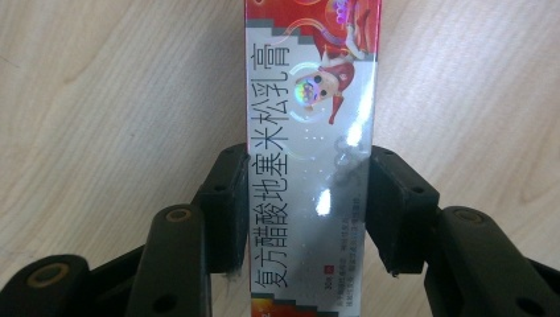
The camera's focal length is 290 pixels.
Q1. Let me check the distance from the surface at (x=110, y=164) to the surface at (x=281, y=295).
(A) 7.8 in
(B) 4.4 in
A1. B

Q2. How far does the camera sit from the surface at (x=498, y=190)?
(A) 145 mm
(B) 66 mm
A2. A

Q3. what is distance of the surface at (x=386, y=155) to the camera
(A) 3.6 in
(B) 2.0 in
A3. A

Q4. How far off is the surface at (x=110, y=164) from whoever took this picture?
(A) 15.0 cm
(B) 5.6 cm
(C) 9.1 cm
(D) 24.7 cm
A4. A

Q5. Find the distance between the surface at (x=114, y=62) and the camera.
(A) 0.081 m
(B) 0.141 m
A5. B

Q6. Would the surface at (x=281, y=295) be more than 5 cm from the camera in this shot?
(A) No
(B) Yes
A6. B

